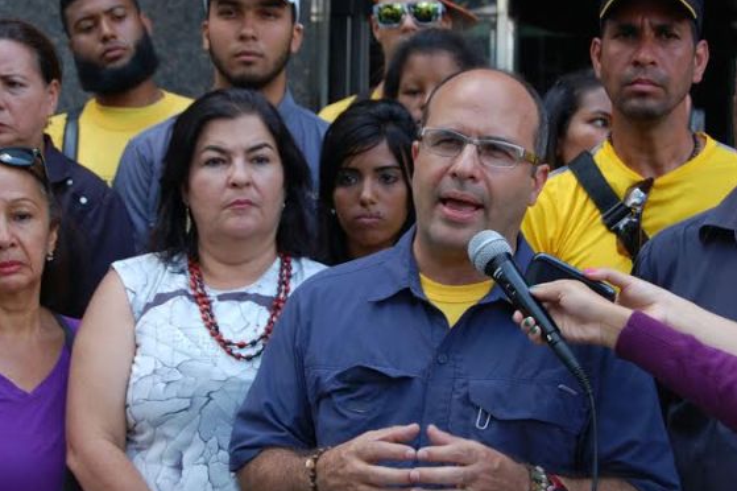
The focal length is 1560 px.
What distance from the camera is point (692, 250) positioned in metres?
4.35

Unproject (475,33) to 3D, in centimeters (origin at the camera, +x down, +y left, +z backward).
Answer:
(-124, -63, -911)

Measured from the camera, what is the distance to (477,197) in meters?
4.13

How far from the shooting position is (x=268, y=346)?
424cm

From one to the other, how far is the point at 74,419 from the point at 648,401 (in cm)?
165

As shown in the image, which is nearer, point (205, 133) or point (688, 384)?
point (688, 384)

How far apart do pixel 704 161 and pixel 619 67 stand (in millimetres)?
431

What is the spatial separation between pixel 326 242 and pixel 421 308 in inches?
53.7

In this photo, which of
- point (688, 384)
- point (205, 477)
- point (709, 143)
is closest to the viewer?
point (688, 384)

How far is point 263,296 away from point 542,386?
1112 millimetres

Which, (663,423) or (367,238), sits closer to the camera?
(663,423)

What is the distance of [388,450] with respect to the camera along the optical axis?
3721mm

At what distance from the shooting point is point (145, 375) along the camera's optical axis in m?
4.51

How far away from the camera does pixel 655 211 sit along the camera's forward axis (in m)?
5.17

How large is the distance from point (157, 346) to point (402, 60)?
2.25 m

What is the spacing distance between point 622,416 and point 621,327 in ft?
1.43

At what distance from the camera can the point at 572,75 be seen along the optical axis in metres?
6.55

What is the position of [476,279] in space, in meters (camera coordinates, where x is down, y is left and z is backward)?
(0.09, -0.29, -4.18)

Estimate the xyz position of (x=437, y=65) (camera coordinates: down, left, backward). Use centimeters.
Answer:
(-73, -28, -630)

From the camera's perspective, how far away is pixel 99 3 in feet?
22.5

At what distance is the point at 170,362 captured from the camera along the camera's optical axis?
451 cm

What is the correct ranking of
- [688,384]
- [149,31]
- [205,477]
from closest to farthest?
[688,384] → [205,477] → [149,31]

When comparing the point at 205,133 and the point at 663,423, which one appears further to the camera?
the point at 205,133
